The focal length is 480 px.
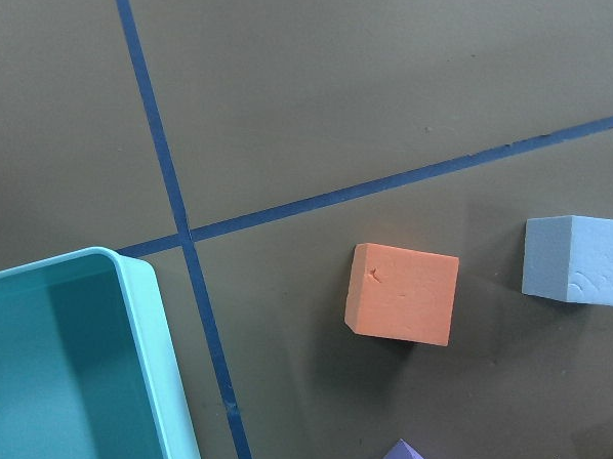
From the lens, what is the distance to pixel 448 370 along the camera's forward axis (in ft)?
1.23

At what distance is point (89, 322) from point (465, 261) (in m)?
0.29

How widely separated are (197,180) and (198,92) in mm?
69

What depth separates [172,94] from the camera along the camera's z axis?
36.9 cm

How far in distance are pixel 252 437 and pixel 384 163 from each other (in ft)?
0.77

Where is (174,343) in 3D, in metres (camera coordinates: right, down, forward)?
(-0.100, 0.087, 0.361)

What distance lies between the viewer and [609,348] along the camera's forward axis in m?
0.39

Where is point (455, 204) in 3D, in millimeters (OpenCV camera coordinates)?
(118, -20, 381)

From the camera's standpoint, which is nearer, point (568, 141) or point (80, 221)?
point (80, 221)

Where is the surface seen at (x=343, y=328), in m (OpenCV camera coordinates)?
(0.029, 0.077, 0.371)

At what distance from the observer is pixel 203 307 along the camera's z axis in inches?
14.33

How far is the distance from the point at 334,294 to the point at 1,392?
0.26 m

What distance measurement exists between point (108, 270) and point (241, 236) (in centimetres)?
10.3

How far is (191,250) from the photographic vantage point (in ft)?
1.20

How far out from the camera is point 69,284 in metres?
0.35

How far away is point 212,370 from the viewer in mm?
363

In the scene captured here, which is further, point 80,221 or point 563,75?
point 563,75

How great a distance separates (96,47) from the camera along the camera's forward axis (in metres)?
0.37

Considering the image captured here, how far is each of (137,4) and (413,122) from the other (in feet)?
0.77

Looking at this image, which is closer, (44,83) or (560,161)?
(44,83)

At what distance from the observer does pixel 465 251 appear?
0.38 m
